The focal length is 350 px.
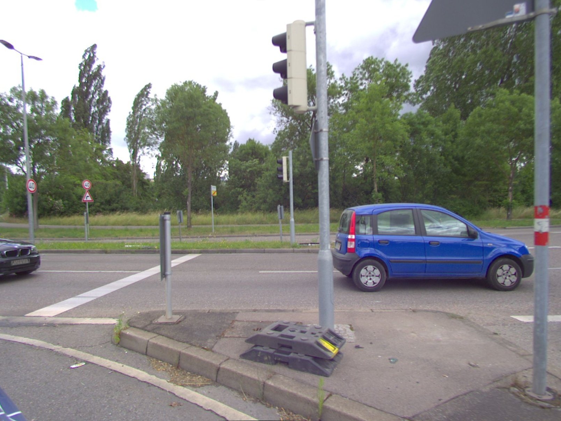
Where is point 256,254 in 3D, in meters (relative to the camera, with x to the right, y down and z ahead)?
(-0.85, 1.45, 11.94)

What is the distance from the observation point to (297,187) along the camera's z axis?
34.3m

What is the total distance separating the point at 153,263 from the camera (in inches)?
406

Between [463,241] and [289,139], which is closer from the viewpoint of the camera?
[463,241]

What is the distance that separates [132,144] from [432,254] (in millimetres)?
46224

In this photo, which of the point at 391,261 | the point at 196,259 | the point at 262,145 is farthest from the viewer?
the point at 262,145

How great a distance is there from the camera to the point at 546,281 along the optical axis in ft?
23.0

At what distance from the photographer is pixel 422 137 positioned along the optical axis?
30.8 m

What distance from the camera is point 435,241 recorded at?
19.9 ft

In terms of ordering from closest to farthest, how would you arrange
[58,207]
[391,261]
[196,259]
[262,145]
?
[391,261], [196,259], [58,207], [262,145]

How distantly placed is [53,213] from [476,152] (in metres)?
40.1

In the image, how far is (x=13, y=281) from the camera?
7600 mm

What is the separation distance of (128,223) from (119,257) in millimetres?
19810

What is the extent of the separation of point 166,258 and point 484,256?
909 centimetres

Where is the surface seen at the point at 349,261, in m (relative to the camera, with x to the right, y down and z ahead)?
(1.22, 0.88, 6.32)

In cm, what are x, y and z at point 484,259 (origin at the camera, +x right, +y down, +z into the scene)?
(356, 84, 633)

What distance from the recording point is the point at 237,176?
47.5 m

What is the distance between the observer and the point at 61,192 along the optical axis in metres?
37.0

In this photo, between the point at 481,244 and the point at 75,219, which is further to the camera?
the point at 75,219

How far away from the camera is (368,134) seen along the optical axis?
71.1 ft

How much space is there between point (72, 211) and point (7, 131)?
18.0m

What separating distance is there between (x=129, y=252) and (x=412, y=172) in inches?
1021
